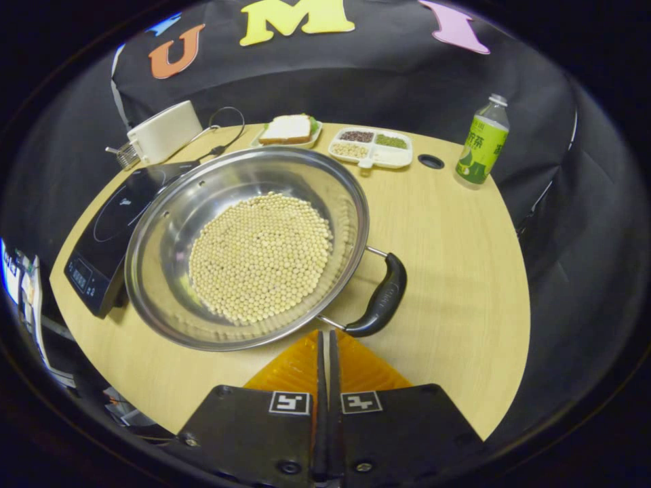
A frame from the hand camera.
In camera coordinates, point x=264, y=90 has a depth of 51.2 centimetres.
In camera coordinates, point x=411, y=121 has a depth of 52.0 centimetres.
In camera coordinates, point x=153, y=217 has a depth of 21.1 centimetres.
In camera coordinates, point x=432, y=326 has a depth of 19.1 centimetres.
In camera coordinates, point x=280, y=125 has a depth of 43.0 centimetres.
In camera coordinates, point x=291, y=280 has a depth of 20.8 centimetres.
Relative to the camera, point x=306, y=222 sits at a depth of 24.4 centimetres.
